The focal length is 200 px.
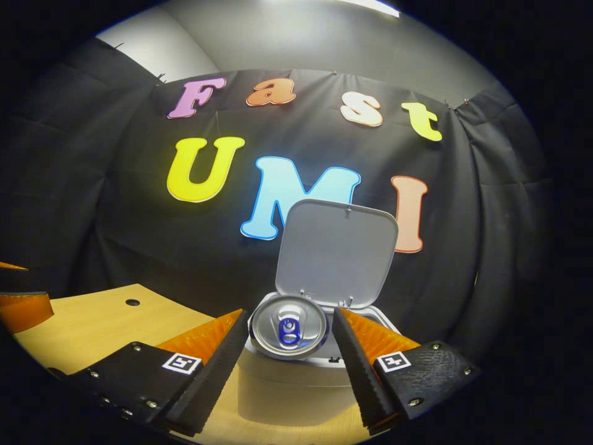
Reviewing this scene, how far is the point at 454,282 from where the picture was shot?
0.55 metres

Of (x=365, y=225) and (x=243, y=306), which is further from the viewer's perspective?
(x=243, y=306)

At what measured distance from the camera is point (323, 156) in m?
0.63

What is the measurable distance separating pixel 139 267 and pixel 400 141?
1170mm

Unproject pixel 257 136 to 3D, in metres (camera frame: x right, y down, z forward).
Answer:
(-0.142, -0.357, 0.655)

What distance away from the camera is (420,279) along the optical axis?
57.0 centimetres

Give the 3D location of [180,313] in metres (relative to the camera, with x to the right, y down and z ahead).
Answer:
(-0.378, 0.336, 0.499)

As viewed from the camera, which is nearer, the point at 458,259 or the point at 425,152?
the point at 458,259

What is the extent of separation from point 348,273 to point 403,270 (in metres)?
0.39

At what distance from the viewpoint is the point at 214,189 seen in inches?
24.40

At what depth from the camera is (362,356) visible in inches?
2.95

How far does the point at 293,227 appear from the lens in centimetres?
30.8

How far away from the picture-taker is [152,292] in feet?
1.82

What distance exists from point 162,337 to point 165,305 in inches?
8.02

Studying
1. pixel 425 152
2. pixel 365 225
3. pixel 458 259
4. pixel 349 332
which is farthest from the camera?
pixel 425 152

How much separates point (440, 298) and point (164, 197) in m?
1.12

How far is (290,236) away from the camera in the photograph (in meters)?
0.31

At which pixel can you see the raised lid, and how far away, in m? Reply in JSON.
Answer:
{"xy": [337, 250], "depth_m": 0.313}
